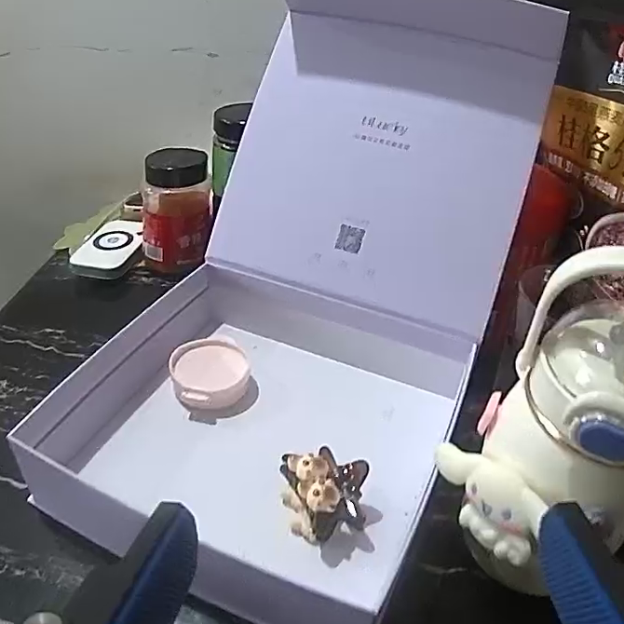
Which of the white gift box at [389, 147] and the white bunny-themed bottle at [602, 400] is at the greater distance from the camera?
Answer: white gift box
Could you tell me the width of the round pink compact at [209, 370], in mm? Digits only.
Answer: 58
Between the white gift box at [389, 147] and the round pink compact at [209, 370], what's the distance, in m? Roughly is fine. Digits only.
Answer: 0.21
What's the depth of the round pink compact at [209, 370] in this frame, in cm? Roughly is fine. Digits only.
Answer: 40
